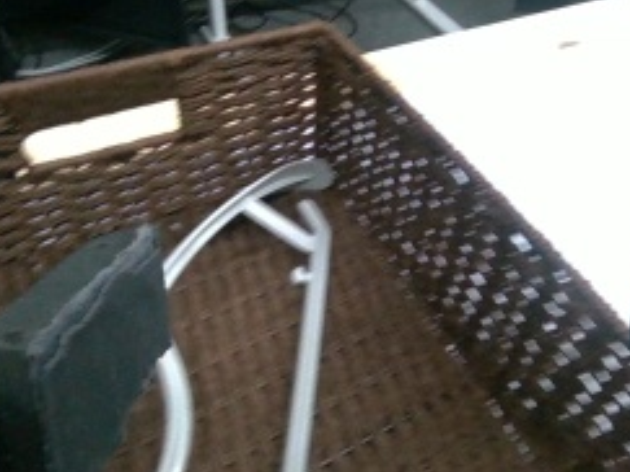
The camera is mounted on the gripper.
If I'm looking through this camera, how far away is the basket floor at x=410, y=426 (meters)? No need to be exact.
roughly 0.29m
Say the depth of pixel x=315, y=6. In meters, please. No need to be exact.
roughly 2.03m
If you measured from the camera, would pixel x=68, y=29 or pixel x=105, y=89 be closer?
pixel x=105, y=89
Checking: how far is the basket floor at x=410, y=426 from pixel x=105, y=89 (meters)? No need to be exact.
roughly 0.23m
